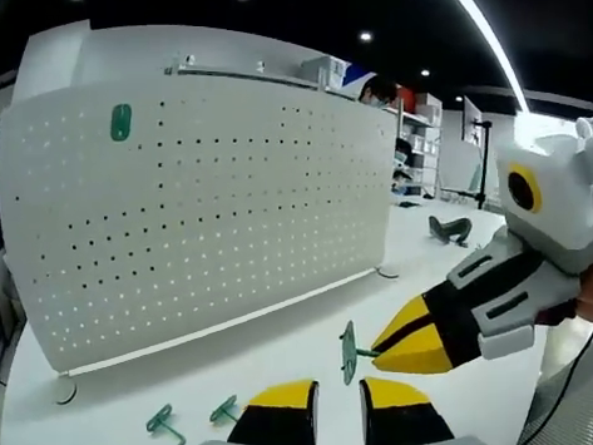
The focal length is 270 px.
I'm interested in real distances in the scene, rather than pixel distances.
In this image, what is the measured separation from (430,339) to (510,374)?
0.955 ft

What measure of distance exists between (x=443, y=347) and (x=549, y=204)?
0.09m

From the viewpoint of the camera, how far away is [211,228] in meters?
0.35

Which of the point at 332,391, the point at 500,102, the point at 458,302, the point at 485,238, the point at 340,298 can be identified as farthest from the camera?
the point at 500,102

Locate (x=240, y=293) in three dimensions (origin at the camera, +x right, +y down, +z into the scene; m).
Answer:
(-0.091, 0.110, 0.402)

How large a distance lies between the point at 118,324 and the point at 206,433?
0.19 metres

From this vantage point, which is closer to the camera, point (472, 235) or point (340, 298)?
point (340, 298)

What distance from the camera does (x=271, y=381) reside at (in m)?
0.28

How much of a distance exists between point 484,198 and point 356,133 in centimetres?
191.1

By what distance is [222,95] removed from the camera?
0.32 m

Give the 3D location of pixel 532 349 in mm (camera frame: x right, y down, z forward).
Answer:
(385, 199, 268)

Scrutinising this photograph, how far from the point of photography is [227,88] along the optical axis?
1.049 feet

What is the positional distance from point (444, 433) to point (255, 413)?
2.30 inches

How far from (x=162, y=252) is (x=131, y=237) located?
0.05m

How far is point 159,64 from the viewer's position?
2058 millimetres

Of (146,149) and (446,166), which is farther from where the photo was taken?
(446,166)

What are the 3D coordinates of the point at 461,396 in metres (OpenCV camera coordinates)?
(0.197, 0.210, 0.223)

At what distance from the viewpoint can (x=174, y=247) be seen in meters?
0.33

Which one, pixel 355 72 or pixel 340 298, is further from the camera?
pixel 355 72

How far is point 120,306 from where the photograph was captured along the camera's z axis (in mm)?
289

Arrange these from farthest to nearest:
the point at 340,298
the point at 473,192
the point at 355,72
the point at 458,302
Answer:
the point at 355,72, the point at 473,192, the point at 340,298, the point at 458,302

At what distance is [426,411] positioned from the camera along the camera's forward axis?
58mm

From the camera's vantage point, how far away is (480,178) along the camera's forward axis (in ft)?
5.76
